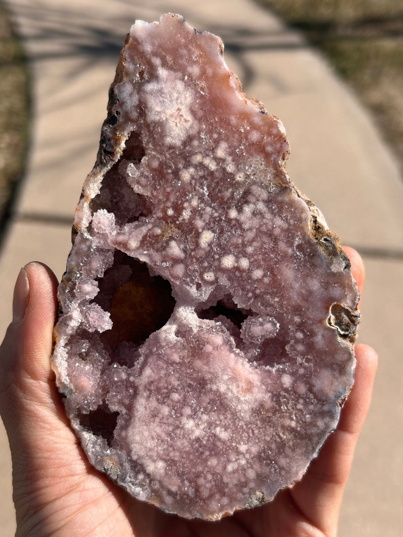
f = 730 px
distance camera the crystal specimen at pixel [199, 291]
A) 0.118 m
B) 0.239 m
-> B
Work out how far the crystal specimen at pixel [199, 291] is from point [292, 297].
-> 0.030 m
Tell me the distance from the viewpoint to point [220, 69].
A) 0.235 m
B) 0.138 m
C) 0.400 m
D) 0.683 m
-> A
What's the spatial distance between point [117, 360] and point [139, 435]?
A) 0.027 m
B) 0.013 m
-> A
